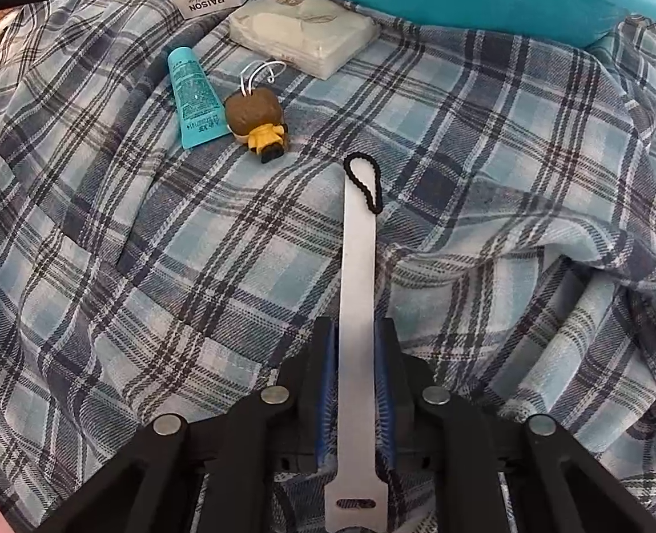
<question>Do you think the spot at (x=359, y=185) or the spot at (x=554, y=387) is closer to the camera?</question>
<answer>spot at (x=554, y=387)</answer>
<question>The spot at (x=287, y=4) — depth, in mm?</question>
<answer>175</answer>
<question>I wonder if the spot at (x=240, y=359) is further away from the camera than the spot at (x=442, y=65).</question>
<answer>No.</answer>
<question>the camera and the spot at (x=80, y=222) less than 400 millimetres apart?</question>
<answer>Yes.</answer>
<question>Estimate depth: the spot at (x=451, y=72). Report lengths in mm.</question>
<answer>172</answer>
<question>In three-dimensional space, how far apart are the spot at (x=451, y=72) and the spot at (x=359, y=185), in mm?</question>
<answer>105</answer>
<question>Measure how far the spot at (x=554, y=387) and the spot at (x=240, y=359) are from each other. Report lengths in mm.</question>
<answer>116</answer>
